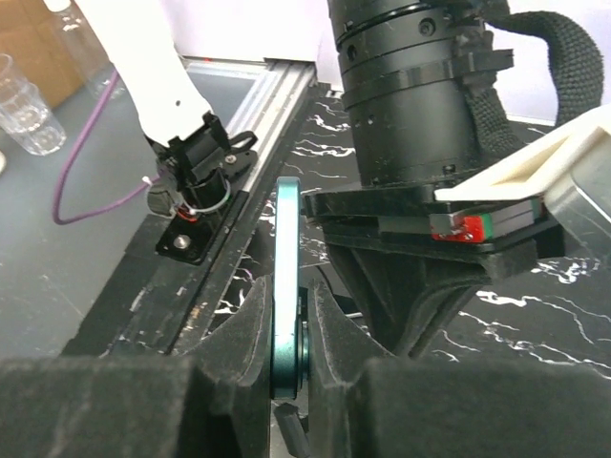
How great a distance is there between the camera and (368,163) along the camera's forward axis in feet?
0.54

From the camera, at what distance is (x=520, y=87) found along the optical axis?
600 millimetres

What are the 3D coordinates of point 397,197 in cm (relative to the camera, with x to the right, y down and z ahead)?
(3.1, -1.0, 14.0)

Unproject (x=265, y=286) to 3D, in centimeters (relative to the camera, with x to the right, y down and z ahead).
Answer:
(-1.3, 1.8, 13.0)

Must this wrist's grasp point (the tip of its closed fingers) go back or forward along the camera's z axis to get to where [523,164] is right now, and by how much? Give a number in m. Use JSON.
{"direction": "back", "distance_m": 0.046}

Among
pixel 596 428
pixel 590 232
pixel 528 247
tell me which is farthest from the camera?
pixel 528 247

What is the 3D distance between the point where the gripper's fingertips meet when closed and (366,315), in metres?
0.08

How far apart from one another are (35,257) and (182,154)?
0.29 m

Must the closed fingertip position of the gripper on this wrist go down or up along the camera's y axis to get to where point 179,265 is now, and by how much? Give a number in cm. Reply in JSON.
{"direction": "down", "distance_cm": 2.6}

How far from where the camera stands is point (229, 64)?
767 mm

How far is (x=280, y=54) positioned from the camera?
2.391 feet

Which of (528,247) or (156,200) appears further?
(156,200)

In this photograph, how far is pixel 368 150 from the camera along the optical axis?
6.45 inches

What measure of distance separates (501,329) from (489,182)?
1.232 ft

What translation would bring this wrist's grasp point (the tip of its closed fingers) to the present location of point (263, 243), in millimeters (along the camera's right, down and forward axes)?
(-49, -3, 378)

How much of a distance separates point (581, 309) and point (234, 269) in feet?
1.27

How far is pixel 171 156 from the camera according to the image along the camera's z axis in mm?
447

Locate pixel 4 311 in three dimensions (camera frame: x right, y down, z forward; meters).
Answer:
(-0.384, 0.105, 0.512)

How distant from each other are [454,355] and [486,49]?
0.35 m

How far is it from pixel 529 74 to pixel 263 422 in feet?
2.12

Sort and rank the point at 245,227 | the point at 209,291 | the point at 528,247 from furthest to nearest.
the point at 245,227, the point at 209,291, the point at 528,247

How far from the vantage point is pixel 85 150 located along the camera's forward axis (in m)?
0.68

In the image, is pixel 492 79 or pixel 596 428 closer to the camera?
pixel 596 428

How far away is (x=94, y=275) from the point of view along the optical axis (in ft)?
1.74

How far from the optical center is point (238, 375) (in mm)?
67

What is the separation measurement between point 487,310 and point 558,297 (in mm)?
78
